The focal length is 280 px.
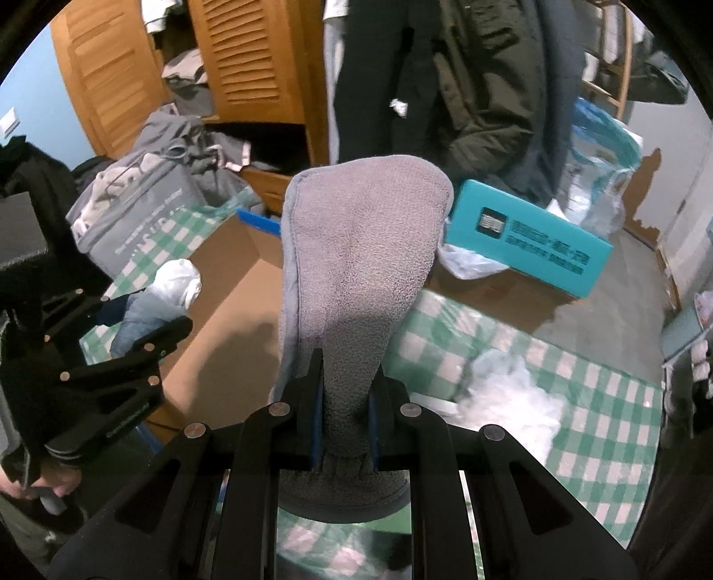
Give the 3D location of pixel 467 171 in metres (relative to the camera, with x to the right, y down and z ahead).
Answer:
(0.209, -0.201, 0.410)

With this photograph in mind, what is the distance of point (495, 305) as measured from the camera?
1.951ft

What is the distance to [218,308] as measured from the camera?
406mm

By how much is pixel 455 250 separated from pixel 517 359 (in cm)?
28.8

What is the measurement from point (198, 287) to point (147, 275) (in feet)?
1.370

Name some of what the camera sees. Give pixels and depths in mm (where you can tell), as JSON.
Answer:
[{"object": "grey fleece slipper", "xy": [360, 263], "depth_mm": 109}, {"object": "green-and-white checked cloth", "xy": [579, 392]}, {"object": "teal box", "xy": [530, 240], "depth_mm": 420}]

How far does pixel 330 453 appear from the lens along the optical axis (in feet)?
0.333

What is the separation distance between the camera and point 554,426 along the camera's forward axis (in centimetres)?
19.5

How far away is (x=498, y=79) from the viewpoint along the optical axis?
302mm

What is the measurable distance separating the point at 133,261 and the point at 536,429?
0.737m

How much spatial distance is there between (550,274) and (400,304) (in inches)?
19.82

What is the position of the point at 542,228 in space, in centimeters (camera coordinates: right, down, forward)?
(35.7, -10.8, 39.6)

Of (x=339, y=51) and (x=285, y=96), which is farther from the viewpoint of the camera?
(x=285, y=96)

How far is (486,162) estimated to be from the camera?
389mm

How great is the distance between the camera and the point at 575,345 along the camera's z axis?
658 millimetres

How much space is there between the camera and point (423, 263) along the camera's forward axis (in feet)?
0.348

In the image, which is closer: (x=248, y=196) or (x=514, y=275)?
(x=514, y=275)

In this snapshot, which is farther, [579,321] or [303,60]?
[579,321]
